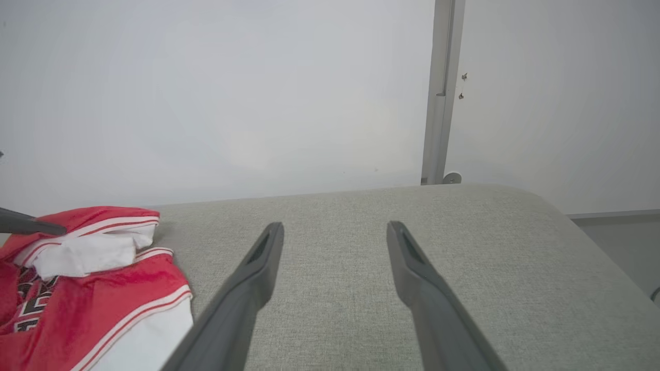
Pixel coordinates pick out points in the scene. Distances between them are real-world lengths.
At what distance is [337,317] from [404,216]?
6.48 inches

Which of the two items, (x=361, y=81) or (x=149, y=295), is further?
(x=361, y=81)

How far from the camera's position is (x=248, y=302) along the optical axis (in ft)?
0.245

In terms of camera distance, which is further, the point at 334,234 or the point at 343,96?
the point at 343,96

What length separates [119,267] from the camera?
0.270m

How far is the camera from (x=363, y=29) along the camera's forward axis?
43.0cm

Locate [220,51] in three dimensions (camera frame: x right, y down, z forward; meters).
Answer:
(-0.196, -0.241, 0.456)

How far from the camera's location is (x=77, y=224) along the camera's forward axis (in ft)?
0.895

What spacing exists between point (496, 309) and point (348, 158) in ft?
1.282

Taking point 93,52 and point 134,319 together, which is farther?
point 93,52

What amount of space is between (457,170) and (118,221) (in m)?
0.664

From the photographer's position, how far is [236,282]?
0.076 metres

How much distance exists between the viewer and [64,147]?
1.873 feet

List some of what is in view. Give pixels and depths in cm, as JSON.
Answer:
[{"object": "vertical rail", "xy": [438, 92], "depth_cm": 54.3}, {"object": "pale wall", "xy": [207, 103], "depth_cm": 50.5}, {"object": "garment", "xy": [103, 289], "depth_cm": 24.8}]

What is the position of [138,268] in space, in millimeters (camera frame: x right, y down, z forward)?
(-207, 92, 273)

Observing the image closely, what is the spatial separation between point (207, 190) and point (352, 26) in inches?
18.84

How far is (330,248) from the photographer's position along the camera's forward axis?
29.7 centimetres

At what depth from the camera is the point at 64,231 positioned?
264 mm
